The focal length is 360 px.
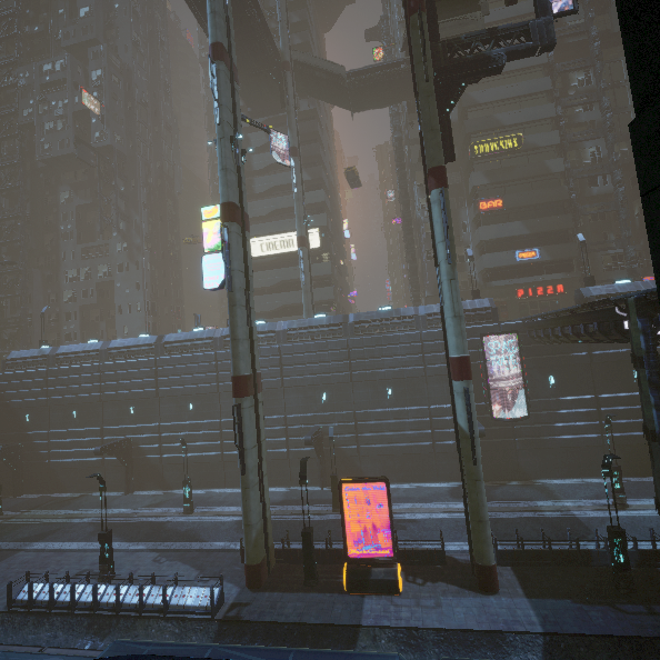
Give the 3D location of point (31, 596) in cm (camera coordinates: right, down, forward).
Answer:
(-1436, 1279, 1756)

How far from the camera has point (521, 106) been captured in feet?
123

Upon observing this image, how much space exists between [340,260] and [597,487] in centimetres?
3701

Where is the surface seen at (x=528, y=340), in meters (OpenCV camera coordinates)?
(15.23, 0.77, 27.21)

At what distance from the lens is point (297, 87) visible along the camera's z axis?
41035 mm

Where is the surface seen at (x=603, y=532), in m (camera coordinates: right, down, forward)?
(14.66, 10.81, 19.21)

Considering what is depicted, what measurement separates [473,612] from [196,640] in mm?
11611

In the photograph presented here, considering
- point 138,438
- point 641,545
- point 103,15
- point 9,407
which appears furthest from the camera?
point 103,15

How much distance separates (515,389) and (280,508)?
1978cm

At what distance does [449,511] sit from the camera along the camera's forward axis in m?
23.2

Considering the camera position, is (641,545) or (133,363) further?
(133,363)

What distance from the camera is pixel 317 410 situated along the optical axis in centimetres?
3026

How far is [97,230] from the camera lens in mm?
53447

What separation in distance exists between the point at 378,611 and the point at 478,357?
732 inches

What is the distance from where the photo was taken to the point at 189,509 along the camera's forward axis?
1049 inches

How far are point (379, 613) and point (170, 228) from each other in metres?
58.3

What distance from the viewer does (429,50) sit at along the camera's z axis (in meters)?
17.0

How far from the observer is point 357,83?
119 ft

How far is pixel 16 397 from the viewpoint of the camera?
117 feet

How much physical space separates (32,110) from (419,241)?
192 ft

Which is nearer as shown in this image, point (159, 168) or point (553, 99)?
point (553, 99)

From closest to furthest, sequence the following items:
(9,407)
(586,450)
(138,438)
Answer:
(586,450), (138,438), (9,407)

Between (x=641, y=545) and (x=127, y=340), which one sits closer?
(x=641, y=545)
